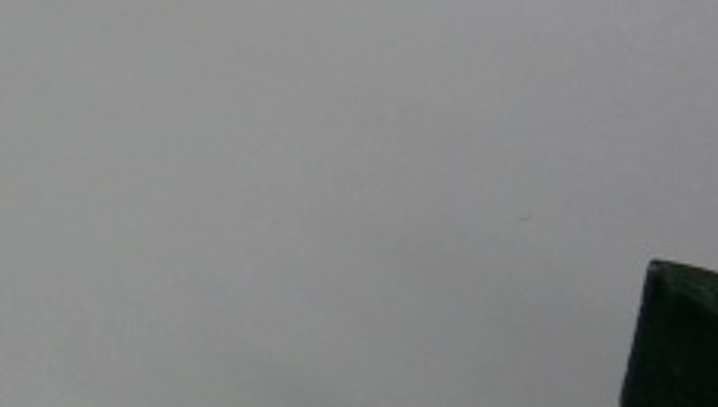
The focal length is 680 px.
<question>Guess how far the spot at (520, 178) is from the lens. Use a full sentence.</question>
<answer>The distance from the camera to the spot at (520, 178) is 0.275 metres.</answer>
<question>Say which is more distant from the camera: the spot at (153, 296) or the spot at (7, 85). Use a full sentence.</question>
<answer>Between the spot at (7, 85) and the spot at (153, 296), the one that lies farther from the camera is the spot at (7, 85).</answer>
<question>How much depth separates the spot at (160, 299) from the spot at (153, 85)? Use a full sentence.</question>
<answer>Relative to the spot at (160, 299), the spot at (153, 85) is further back by 0.091 metres.</answer>
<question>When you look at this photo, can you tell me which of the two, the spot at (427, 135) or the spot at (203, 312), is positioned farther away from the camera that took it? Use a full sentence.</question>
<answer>Of the spot at (427, 135) and the spot at (203, 312), the one sitting further away is the spot at (427, 135).</answer>
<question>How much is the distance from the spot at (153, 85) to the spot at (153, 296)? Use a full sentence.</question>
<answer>The spot at (153, 85) and the spot at (153, 296) sit about 0.131 metres from each other.</answer>
